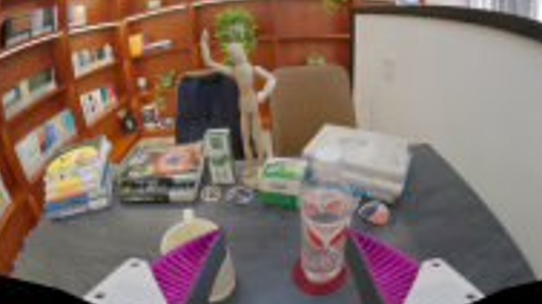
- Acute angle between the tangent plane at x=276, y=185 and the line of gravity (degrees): 4
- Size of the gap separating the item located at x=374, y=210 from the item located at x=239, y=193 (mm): 236
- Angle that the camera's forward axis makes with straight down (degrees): 59
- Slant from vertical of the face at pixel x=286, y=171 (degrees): 87
